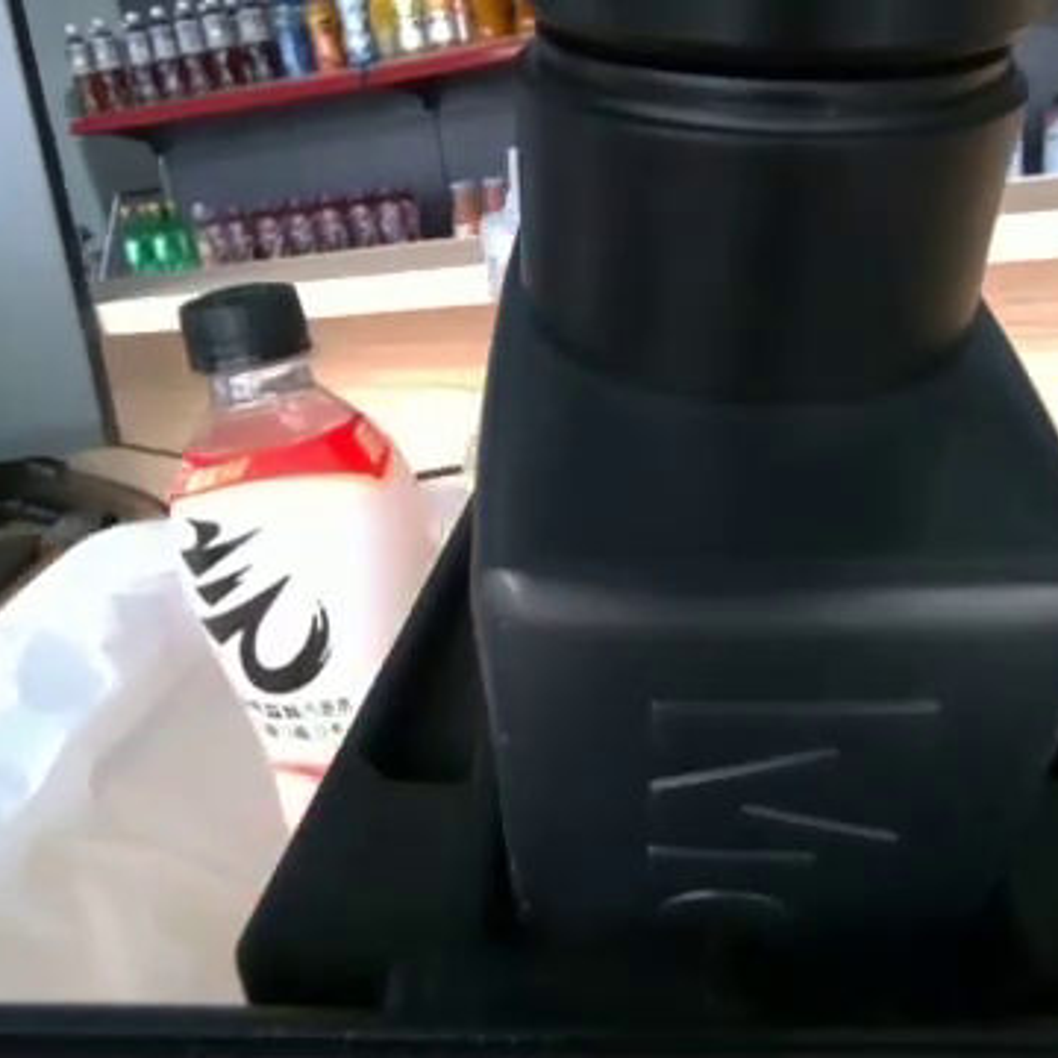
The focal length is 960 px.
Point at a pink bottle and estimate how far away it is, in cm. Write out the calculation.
Location: (289, 589)
Edges: (190, 575), (406, 462)
Size in the image = √((406 - 190)² + (575 - 462)²) = 244 px
True size ≈ 6.2 cm
Depth = focal length · true size / size in the image = 960 · 6.2 / 244 = 24.4 cm
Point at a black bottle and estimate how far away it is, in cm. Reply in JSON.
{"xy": [777, 589], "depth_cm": 5.2}
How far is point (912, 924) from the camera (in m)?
0.07
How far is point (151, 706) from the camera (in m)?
0.27
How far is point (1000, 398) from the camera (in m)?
0.06
